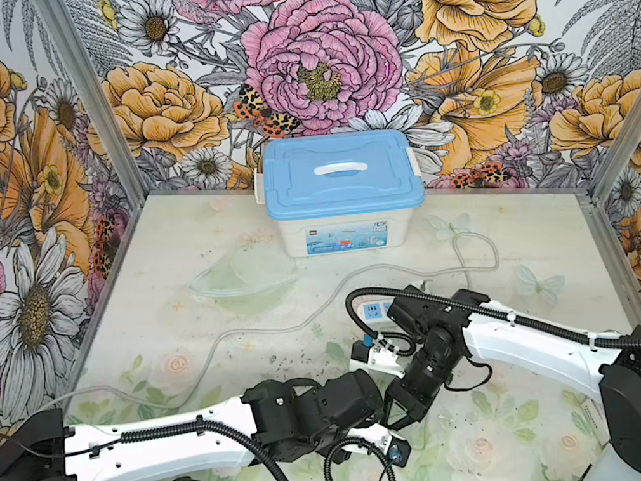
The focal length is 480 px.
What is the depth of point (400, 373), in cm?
72.5
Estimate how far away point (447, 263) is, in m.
1.11
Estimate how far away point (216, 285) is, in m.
1.06
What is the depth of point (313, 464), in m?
0.82
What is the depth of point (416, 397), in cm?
69.6
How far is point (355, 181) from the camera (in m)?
1.02
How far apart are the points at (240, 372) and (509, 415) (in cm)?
51.1
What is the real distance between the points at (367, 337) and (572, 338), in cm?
32.6
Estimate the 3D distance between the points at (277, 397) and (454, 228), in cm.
72.7
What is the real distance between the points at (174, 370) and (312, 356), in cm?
26.9
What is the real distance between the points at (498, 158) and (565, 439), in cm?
66.1
